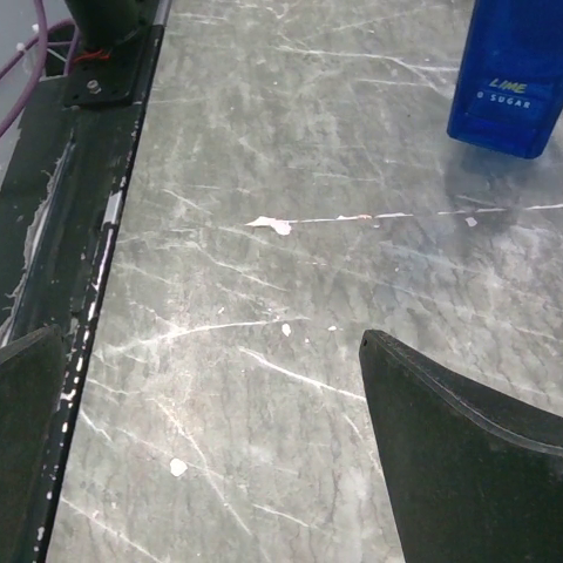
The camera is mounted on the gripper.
How big is the gap between the gripper tips and the blue bottle near [531, 35]? No need to be exact.
Answer: About 25 cm.
